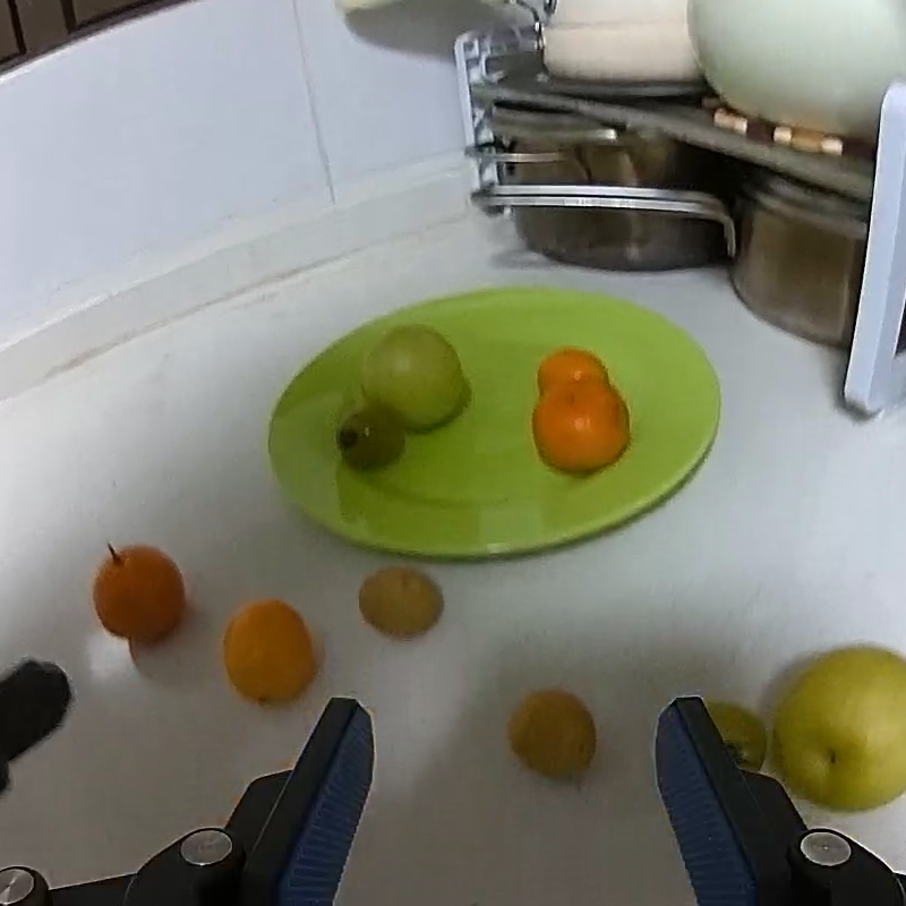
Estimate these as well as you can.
The direction the orange at pixel (267, 654) must move sideways to be horizontally centred in the image is right.
In the camera's frame, moving the lime-green plate at pixel (469, 489) to where the brown speckled fruit at pixel (400, 603) is takes 0.020 m to the left, 0.043 m down and 0.063 m back.
Looking at the image, the lime-green plate at pixel (469, 489) is positioned relative to the orange at pixel (267, 654) in this vertical direction: up.
